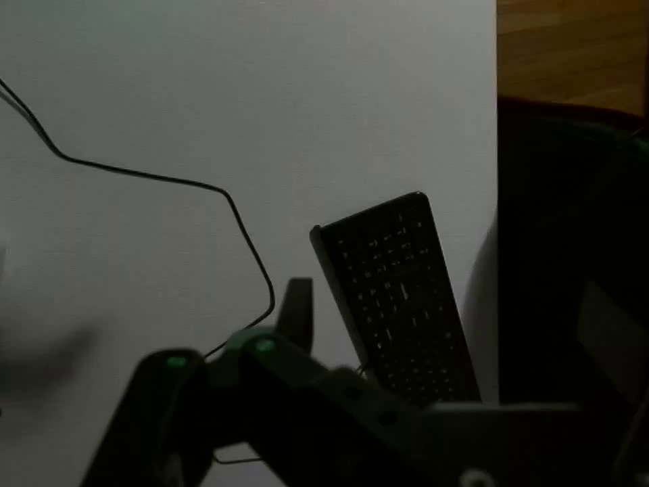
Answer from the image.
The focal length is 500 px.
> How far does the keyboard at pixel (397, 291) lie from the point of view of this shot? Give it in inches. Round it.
Approximately 25 inches.
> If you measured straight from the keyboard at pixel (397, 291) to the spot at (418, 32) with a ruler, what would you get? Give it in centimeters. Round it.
Approximately 31 centimeters.
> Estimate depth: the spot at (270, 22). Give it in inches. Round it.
Approximately 20 inches.
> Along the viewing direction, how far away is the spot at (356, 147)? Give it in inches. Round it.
Approximately 22 inches.
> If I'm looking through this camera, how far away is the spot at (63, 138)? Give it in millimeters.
Approximately 527 millimeters.
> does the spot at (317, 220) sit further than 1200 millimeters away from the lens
No.
